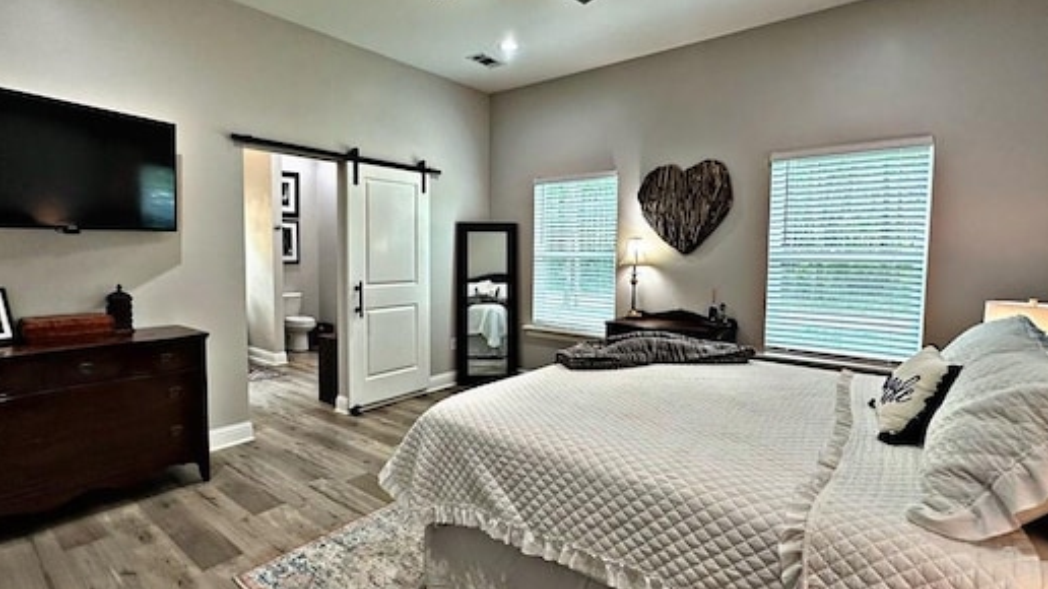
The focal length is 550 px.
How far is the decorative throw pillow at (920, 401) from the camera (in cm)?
179.2
